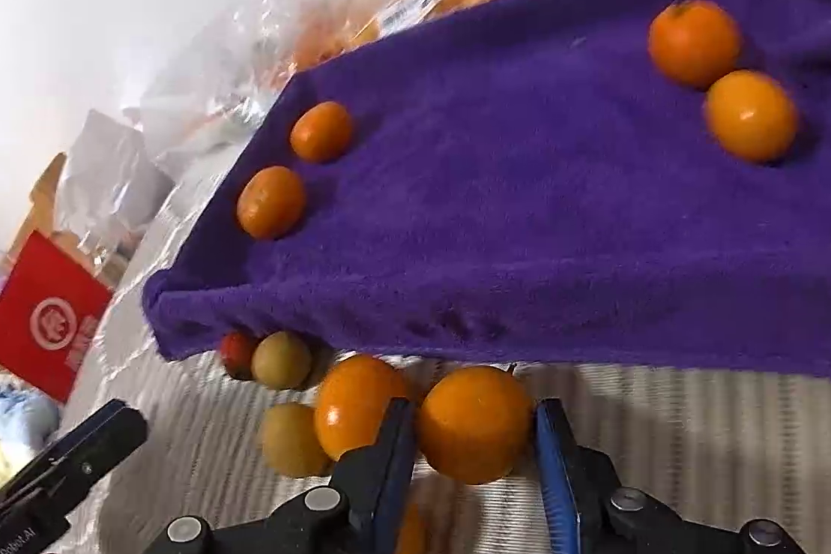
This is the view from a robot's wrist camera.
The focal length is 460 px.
> To push the purple towel at x=579, y=203 out of the shot without it ever being centred, should the camera turn right or left?
1. left 2. right
1
> An arrow in the image starts at the greenish-yellow fruit at x=293, y=438 and ends at the orange at x=476, y=422. Ignoring vertical movement, which way does it point, right or left?
1. left 2. right
2
> Scanning the image right to left, which of the greenish-yellow fruit at x=293, y=438 or the orange at x=476, y=422 would the arm reach last?
1. the orange 2. the greenish-yellow fruit
2
